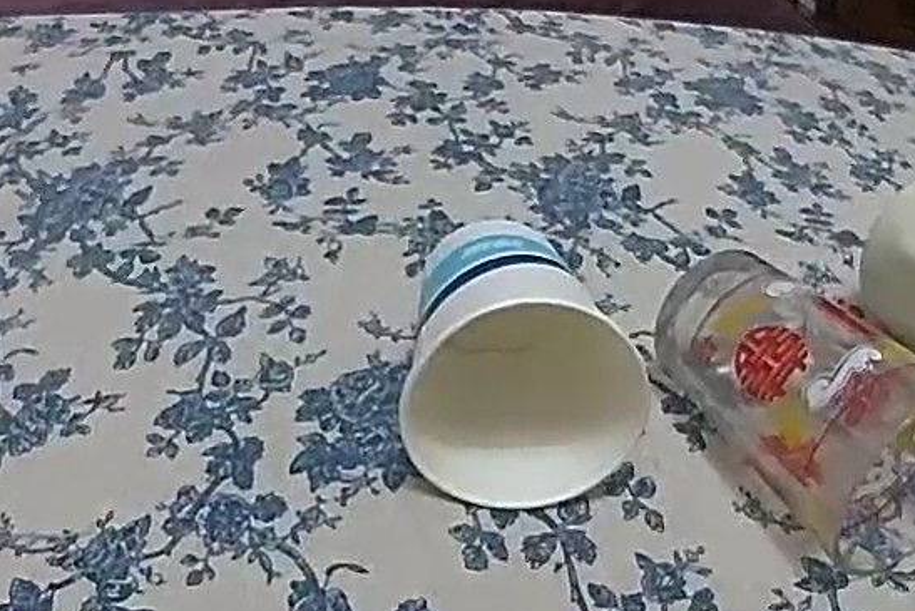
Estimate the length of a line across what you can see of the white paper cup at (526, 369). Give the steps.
True span ≈ 6.9 cm
Opposite edges: (416, 350), (650, 391)
Span in the image = √((650 − 416)² + (391 − 350)²) = 238 px
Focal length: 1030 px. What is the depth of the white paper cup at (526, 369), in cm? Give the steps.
Depth = focal length × true span ÷ span in the image = 1030 × 6.9 ÷ 238 = 29.9 cm
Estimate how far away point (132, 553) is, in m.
0.289
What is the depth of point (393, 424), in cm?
33.8
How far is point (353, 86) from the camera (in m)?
0.568
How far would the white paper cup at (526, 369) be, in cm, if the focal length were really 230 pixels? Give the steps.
Depth = focal length × true span ÷ span in the image = 230 × 6.9 ÷ 238 = 6.7 cm
